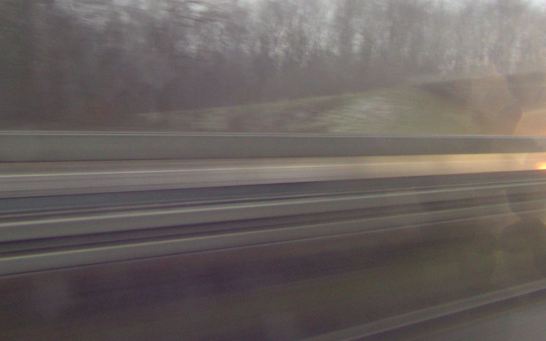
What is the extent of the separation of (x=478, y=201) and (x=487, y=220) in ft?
7.19

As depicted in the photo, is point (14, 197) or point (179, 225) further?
point (179, 225)

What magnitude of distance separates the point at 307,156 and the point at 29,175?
2354mm

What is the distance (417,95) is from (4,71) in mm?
35919

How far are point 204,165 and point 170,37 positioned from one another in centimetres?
5165

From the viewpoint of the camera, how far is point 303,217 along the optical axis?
4476mm

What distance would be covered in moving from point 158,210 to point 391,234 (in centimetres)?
300

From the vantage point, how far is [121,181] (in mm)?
4098

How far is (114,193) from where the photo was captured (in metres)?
4.17

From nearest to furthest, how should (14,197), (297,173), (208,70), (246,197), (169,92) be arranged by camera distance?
(14,197), (246,197), (297,173), (169,92), (208,70)

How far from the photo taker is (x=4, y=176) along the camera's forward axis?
10.7ft

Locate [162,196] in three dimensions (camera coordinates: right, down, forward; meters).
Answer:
(-0.96, 0.22, 4.44)

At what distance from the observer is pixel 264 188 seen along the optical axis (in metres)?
5.15

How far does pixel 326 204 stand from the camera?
4.60 metres

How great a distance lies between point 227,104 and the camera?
71277 millimetres

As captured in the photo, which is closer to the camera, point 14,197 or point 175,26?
point 14,197

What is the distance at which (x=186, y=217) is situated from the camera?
3.78m

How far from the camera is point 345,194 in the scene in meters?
4.80

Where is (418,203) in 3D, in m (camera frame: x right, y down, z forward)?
(1.43, 0.31, 5.52)

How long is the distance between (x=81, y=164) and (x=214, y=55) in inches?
1830

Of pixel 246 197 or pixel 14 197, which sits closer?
pixel 14 197

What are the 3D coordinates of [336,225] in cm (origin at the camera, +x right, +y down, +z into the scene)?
(53, 45, 470)

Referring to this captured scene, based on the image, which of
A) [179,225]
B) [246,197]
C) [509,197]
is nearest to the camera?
[179,225]
